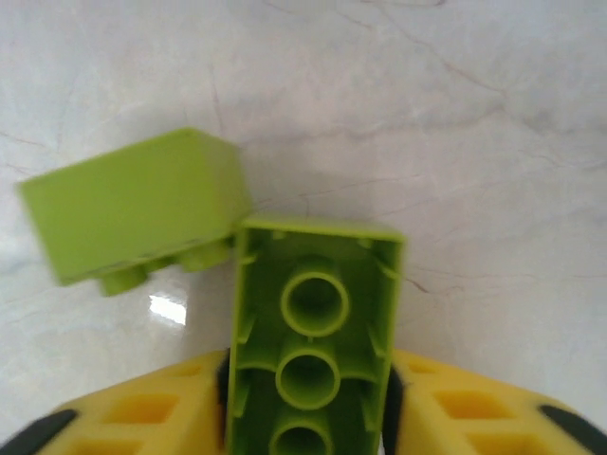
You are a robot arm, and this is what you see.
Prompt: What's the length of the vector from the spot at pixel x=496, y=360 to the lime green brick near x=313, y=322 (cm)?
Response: ~5.4 cm.

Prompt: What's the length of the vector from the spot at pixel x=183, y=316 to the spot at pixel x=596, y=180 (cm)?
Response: ~10.7 cm.

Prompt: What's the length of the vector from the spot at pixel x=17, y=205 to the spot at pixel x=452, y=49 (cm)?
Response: ~11.4 cm.

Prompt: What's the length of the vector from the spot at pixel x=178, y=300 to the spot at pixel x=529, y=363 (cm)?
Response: ~9.2 cm.

